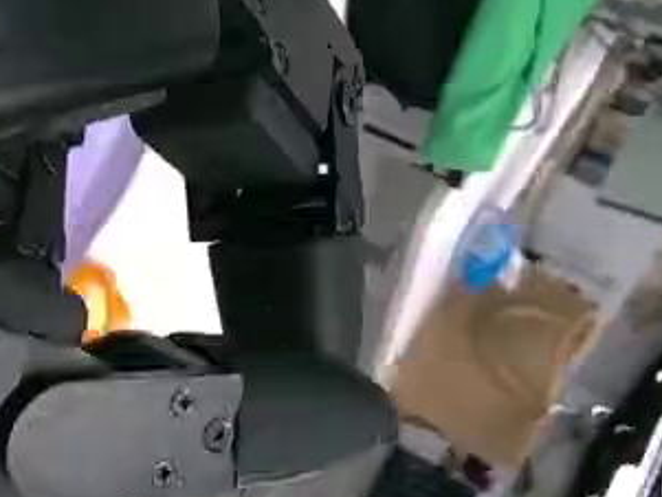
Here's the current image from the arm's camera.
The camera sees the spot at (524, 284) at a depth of 1.36m.
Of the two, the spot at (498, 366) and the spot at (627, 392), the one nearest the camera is the spot at (498, 366).
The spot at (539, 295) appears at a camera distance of 1.34m.
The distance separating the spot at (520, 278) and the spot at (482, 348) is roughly 0.13m.
